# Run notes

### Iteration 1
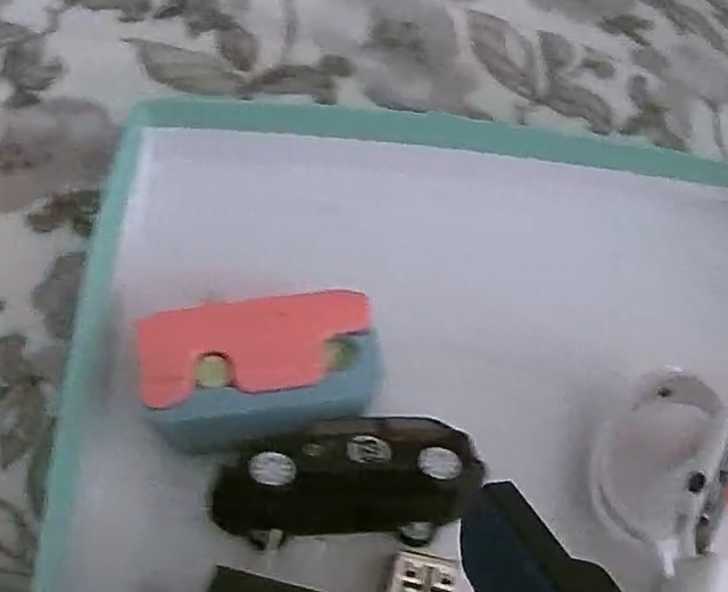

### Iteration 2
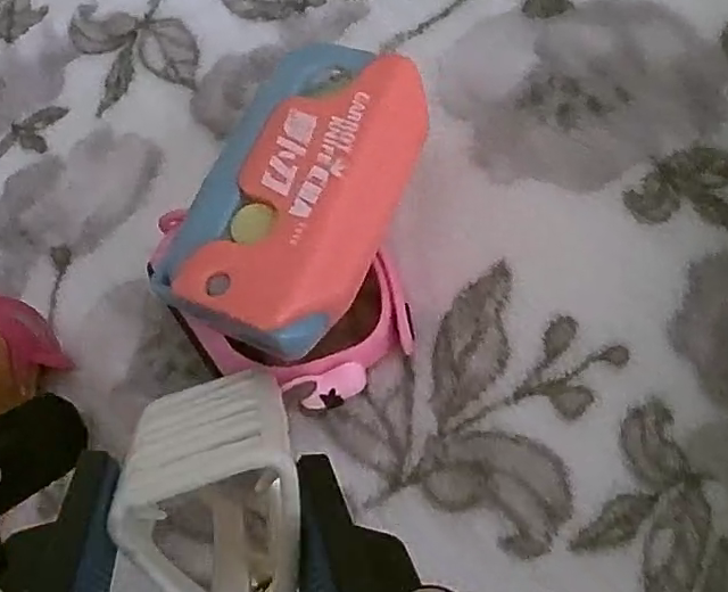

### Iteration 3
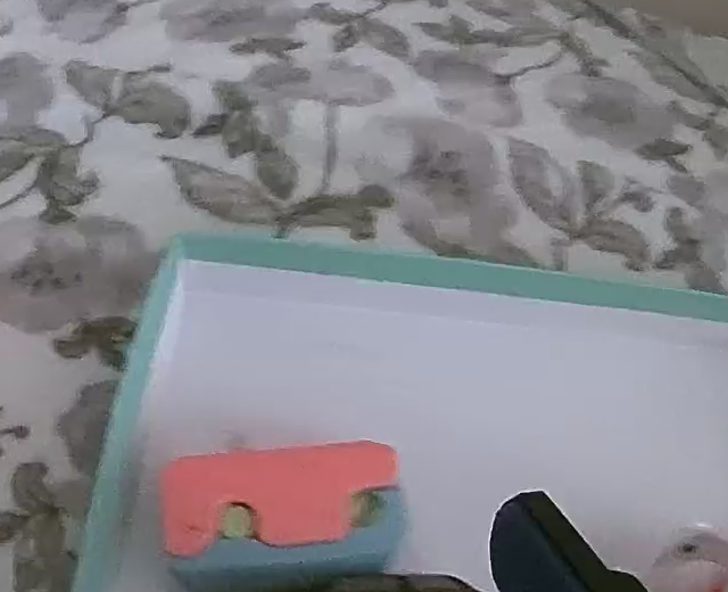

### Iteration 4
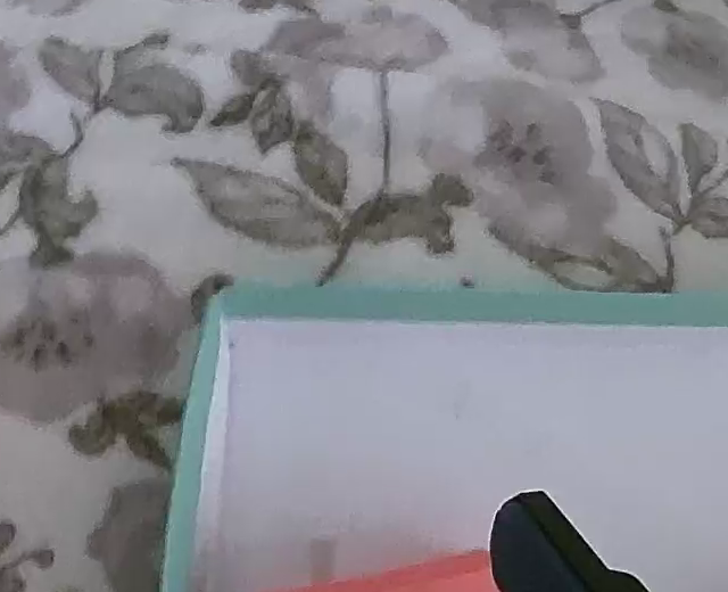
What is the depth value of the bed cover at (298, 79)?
Around 0.243 m.
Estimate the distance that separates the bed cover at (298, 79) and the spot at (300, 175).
Around 0.038 m.
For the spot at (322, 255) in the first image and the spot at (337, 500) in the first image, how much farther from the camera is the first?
Around 0.068 m.
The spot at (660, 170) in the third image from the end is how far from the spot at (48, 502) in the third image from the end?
Around 0.185 m.
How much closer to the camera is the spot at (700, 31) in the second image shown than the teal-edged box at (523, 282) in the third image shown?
0.090 m.
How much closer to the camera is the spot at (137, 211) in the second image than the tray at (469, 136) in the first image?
0.052 m.
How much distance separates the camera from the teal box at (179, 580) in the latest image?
Around 0.149 m.
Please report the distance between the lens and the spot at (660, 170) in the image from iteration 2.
Around 0.159 m.
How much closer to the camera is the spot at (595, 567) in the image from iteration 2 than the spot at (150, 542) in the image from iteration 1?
0.055 m.
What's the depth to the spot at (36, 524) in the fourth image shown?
Around 0.174 m.
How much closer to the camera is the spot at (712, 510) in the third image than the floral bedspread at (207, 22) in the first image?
0.059 m.
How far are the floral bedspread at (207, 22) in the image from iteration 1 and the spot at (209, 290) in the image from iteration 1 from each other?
Around 0.140 m.
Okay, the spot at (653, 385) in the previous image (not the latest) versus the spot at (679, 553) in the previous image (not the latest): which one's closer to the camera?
The spot at (679, 553) in the previous image (not the latest).
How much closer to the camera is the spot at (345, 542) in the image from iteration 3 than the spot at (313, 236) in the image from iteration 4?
0.030 m.
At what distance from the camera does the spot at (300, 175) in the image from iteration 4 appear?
Around 0.234 m.
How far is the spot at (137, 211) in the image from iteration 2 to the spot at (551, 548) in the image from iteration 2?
Around 0.148 m.
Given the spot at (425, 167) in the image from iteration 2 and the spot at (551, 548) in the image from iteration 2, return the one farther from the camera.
The spot at (425, 167) in the image from iteration 2.
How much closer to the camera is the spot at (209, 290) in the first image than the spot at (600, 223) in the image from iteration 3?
0.079 m.
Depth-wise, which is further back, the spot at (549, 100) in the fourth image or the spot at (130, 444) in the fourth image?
The spot at (549, 100) in the fourth image.
